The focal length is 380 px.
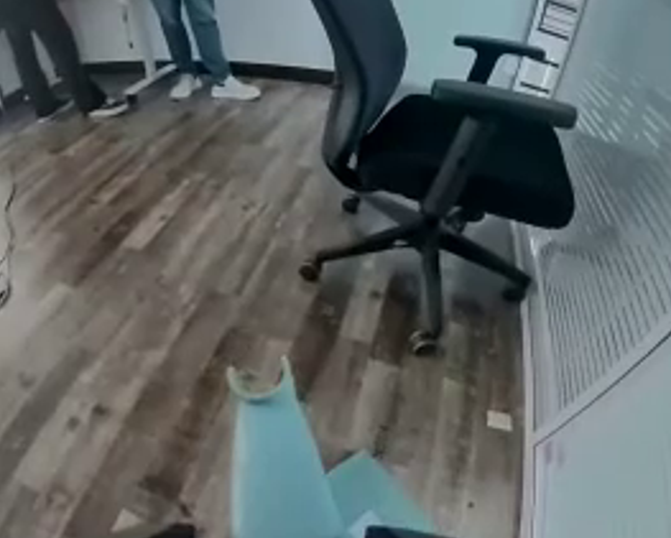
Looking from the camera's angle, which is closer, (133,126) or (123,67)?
(133,126)

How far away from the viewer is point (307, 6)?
2215 millimetres

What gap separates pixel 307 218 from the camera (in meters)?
1.422

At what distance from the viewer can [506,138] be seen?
969mm

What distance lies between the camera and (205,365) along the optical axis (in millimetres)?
917

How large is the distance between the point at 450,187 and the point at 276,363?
0.579 m

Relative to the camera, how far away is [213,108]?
2.148 m

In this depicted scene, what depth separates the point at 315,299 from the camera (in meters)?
1.120

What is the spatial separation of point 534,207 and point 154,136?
180.8cm

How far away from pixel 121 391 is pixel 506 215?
38.73 inches

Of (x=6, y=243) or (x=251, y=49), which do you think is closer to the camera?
(x=6, y=243)

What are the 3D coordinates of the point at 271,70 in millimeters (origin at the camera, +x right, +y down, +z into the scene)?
(-402, -1373, 2538)

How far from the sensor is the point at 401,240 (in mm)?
1120

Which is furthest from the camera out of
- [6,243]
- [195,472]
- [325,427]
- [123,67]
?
[123,67]

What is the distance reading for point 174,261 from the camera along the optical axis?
1191 mm

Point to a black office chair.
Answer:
[447, 136]

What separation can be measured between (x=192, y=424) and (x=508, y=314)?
97.6 centimetres

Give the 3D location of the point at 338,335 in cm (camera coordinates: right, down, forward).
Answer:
(0.9, 17.8, 103.0)
